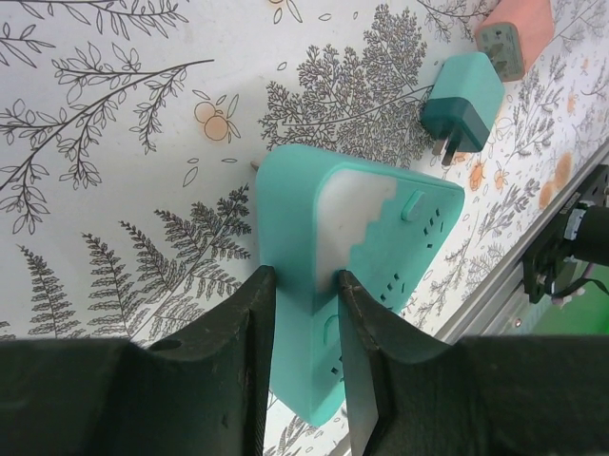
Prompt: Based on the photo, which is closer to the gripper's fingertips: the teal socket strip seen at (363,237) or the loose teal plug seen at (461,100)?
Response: The teal socket strip.

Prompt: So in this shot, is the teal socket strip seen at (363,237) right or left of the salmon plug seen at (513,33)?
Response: Left.

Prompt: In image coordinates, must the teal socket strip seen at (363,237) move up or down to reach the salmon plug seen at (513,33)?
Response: Up.

